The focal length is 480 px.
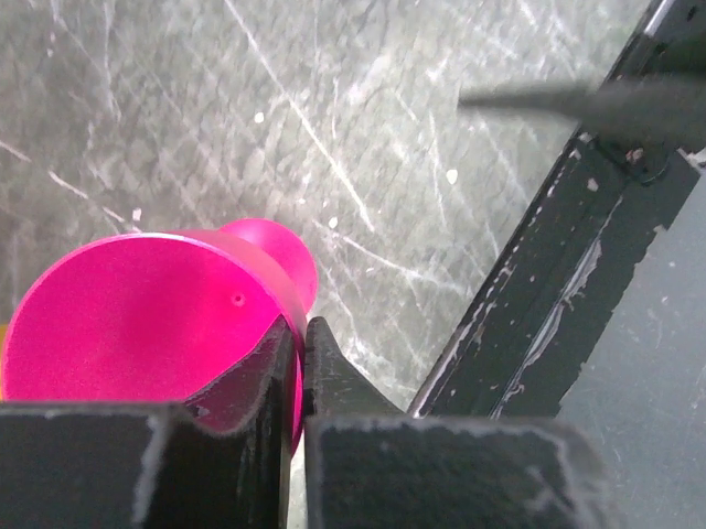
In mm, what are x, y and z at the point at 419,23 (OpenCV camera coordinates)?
(53, -192, 382)

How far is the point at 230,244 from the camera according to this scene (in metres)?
0.13

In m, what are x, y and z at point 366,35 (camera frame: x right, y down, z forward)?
(0.010, -0.177, 0.370)

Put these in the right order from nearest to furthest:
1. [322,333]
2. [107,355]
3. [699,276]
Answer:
[322,333] → [107,355] → [699,276]

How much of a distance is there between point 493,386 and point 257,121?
286 millimetres

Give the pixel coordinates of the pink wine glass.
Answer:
[143,320]

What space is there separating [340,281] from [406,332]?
0.225 feet

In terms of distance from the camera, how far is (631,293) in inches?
17.35

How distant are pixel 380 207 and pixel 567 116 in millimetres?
237

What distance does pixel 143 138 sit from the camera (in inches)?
12.83

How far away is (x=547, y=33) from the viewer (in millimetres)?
415

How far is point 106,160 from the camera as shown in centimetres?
31.9

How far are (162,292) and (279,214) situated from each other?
18.9cm

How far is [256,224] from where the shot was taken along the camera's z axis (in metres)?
0.28

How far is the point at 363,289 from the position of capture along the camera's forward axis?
0.37m

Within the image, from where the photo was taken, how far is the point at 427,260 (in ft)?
1.27

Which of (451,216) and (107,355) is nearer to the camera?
(107,355)

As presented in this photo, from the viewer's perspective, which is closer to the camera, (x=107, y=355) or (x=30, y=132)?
(x=107, y=355)
